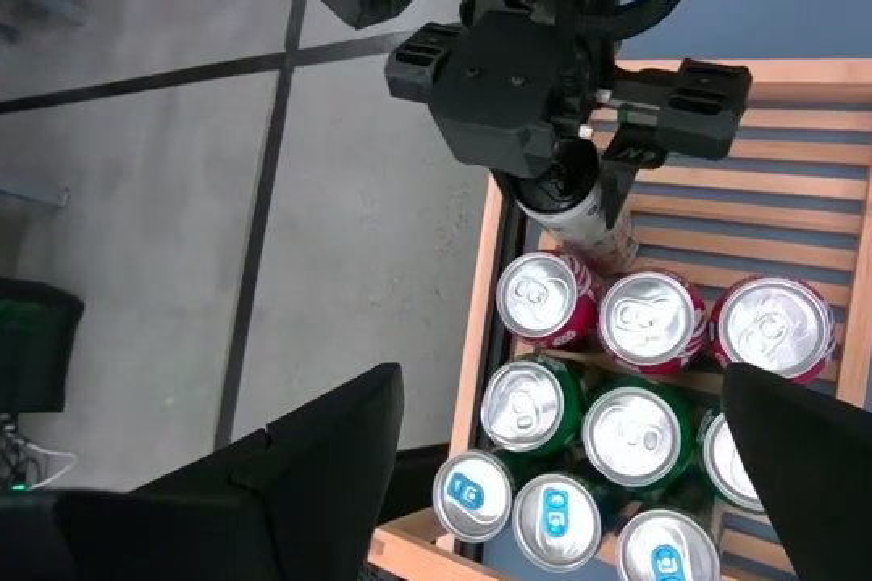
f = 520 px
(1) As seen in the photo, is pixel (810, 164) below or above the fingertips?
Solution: above
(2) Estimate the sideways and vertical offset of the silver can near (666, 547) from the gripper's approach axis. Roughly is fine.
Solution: 7cm to the right, 15cm down
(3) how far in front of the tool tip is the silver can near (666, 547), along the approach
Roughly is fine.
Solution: 11cm
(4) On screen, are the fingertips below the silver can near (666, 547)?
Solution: no
